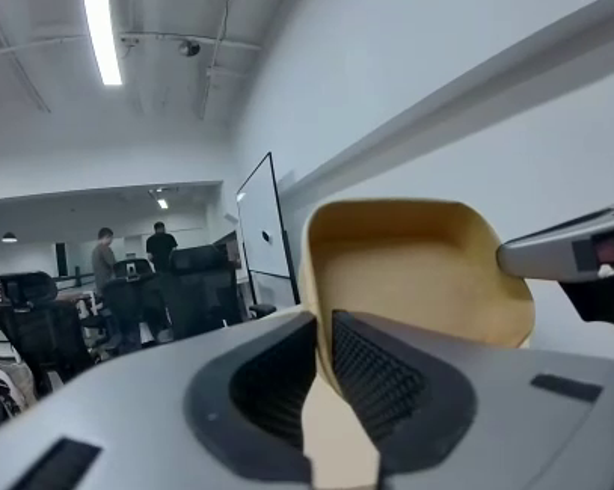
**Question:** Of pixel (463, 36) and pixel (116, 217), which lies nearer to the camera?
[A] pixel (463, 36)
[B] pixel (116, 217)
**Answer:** [A]

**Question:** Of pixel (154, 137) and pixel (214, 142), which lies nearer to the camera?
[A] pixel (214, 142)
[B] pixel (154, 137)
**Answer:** [B]

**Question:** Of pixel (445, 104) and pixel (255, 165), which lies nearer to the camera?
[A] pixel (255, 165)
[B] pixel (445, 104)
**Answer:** [B]

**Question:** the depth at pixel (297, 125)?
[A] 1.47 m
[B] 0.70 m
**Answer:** [A]

